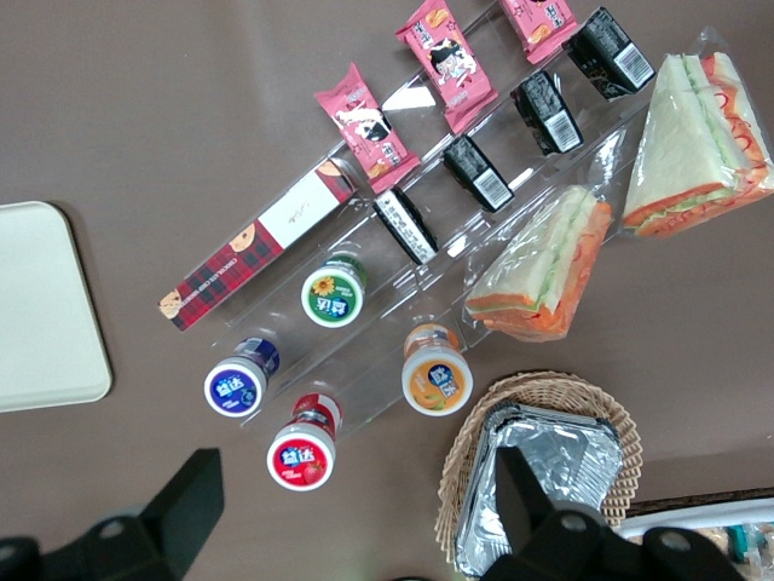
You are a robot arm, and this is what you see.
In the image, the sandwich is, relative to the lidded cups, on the right.
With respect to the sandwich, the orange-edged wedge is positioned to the left in the frame.
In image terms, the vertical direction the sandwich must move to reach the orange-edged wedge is down.
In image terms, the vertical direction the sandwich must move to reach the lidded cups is down.
